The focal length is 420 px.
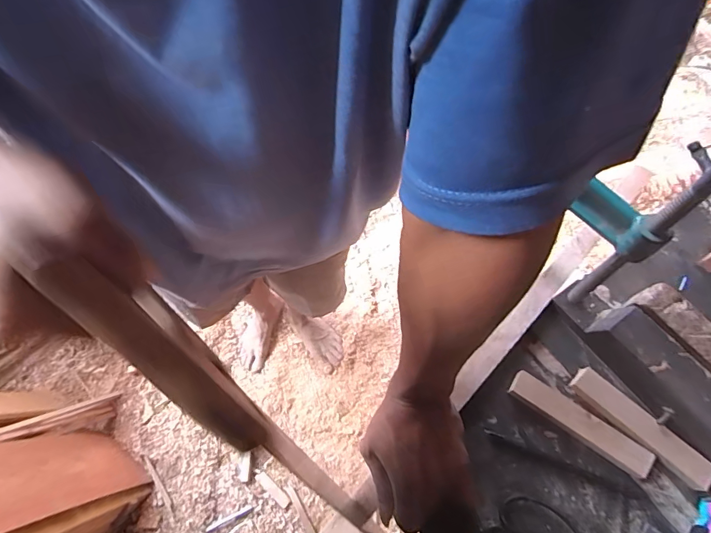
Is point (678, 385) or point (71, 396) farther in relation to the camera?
point (71, 396)

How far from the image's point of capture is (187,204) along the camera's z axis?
1.030 feet

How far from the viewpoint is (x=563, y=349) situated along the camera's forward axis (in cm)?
44.1

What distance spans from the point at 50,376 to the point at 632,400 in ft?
4.895

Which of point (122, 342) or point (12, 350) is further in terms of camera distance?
point (12, 350)

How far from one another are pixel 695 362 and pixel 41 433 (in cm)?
128.8

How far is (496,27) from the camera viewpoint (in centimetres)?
12.4

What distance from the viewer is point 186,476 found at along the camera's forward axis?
107.1cm

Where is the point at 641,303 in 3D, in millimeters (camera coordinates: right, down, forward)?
(279, 36, 406)

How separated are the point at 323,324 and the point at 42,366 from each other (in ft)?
2.861

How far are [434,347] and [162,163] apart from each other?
217mm

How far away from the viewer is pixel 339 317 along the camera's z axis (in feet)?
3.972

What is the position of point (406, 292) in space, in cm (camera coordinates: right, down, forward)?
(3.4, 1.7, 27.4)

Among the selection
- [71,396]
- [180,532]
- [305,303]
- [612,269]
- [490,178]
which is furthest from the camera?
[71,396]

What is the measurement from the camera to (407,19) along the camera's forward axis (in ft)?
0.443

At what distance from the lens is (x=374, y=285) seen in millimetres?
1237

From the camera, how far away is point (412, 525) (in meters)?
0.354

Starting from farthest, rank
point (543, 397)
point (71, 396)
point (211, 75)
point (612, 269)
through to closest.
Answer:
point (71, 396), point (543, 397), point (612, 269), point (211, 75)

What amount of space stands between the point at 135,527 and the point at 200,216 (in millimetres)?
1115

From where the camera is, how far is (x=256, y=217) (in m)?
0.342

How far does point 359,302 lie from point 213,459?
1.866 ft

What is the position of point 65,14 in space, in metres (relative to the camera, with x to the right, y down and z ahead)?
(-0.131, -0.114, 0.188)

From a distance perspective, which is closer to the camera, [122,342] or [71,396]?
[122,342]
